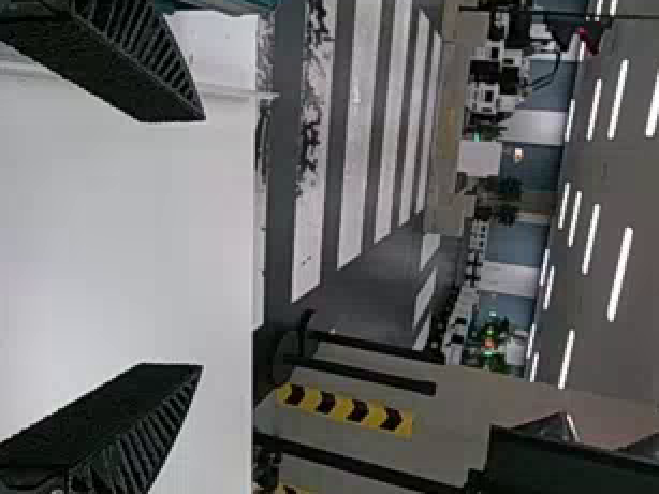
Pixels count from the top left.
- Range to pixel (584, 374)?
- ~669.6 centimeters.
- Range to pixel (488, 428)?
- ~247.7 centimeters.
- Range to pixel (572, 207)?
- ~1038.8 centimeters.
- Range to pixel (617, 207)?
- ~637.1 centimeters.
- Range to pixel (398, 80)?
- ~415.0 centimeters.
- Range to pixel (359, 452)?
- ~262.1 centimeters.
